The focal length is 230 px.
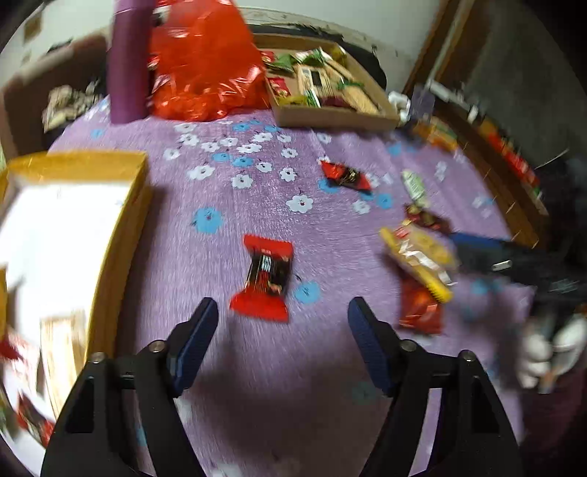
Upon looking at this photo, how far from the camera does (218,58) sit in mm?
217

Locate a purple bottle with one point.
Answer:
(126, 62)

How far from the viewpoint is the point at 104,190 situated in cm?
16.0

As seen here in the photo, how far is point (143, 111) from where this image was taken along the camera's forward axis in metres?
0.236

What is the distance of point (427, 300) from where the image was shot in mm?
148

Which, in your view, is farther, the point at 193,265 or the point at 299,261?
the point at 299,261

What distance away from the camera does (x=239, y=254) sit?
0.166m

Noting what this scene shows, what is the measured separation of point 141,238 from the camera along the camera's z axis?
15.3cm

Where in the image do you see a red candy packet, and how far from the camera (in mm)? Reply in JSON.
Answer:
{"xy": [266, 277], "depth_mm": 142}

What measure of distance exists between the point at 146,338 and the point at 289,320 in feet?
0.316

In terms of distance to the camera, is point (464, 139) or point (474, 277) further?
point (464, 139)

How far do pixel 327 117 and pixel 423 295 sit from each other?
0.792ft

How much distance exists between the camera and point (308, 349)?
0.448 feet

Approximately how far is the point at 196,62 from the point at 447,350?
431mm

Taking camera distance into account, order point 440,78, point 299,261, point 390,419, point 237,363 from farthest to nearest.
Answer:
point 440,78 > point 299,261 > point 237,363 > point 390,419

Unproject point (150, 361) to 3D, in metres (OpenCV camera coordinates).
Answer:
(-0.047, 0.043, 0.062)

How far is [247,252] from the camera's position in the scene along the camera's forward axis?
0.552 ft

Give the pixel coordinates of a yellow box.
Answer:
[121, 205]

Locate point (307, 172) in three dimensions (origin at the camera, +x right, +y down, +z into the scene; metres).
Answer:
(0.027, -0.073, 0.235)

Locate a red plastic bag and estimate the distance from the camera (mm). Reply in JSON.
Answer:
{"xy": [205, 62], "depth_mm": 215}

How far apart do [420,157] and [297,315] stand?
1.220 feet
